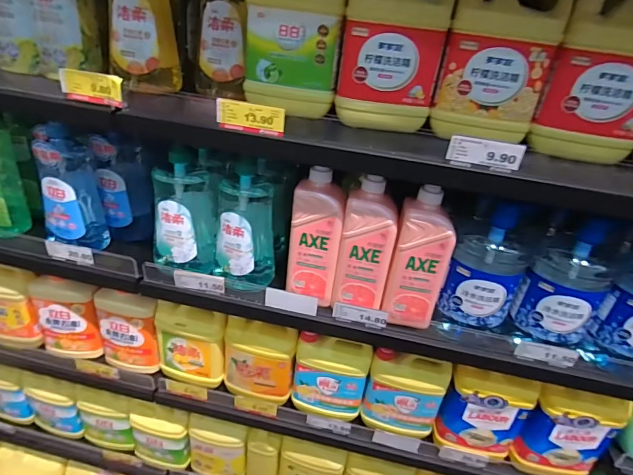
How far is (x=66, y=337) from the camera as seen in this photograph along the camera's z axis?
86.6cm

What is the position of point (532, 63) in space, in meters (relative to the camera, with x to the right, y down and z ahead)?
(0.294, -0.237, 0.547)

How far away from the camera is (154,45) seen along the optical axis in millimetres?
646

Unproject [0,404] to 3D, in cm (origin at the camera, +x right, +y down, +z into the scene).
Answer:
(-79.9, 42.2, 101.8)

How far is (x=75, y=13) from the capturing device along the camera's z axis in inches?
24.82

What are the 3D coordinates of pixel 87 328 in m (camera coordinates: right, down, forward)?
(-0.487, 0.194, 0.856)

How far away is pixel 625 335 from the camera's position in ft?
1.991

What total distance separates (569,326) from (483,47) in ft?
1.414

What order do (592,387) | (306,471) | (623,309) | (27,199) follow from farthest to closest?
1. (306,471)
2. (27,199)
3. (592,387)
4. (623,309)

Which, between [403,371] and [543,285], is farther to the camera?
[403,371]

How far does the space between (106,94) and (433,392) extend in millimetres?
735

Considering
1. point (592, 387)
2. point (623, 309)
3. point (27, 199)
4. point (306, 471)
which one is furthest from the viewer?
point (306, 471)

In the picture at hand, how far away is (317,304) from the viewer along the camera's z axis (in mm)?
684

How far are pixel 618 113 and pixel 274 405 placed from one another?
0.763 m

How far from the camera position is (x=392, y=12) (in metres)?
0.567

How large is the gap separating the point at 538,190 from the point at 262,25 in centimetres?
52.6

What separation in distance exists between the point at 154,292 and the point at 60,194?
0.234 m

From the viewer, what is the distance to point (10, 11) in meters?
0.645

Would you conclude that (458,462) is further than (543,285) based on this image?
Yes

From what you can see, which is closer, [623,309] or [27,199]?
[623,309]

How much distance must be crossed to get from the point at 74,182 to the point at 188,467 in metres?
0.729

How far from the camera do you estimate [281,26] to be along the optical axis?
0.581 m

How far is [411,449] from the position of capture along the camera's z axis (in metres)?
0.799
